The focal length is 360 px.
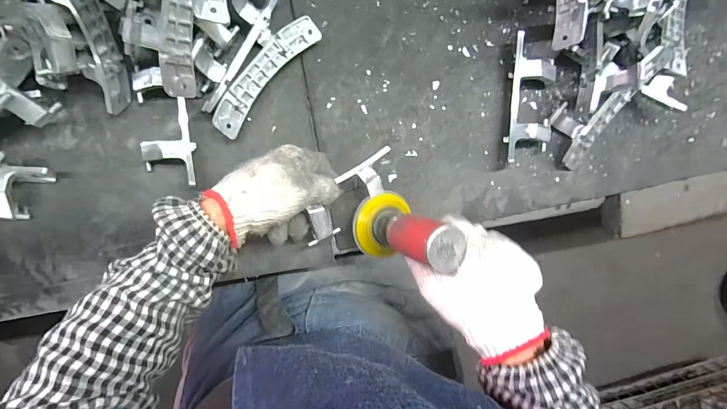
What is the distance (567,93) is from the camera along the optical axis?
1.519 ft

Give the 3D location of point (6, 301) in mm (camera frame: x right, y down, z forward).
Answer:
(-378, 103, 361)

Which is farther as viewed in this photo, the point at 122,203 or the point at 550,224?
the point at 550,224

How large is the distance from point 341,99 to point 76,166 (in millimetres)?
297

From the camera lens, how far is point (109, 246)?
0.379 meters

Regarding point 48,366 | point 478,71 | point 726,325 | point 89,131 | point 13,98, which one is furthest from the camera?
point 726,325

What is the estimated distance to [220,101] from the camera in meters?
0.365

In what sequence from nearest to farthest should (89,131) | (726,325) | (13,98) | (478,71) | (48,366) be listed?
(48,366)
(13,98)
(89,131)
(478,71)
(726,325)

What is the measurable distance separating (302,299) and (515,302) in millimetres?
240

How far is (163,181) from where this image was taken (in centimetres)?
38.8

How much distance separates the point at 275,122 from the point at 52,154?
0.760ft

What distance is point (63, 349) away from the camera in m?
0.252

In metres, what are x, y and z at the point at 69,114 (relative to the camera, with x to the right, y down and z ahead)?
(-0.306, -0.094, 0.360)

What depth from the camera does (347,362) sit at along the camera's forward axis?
26.3 cm

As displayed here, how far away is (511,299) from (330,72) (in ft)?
1.006

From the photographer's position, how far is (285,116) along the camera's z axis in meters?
0.407

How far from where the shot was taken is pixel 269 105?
0.404 meters

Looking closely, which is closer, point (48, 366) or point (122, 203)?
point (48, 366)

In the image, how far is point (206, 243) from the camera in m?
0.288

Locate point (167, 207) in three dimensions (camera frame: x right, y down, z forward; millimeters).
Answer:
(-167, 2, 297)

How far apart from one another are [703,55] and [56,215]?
2.650 ft

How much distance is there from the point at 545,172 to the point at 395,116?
205mm

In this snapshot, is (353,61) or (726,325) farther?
(726,325)
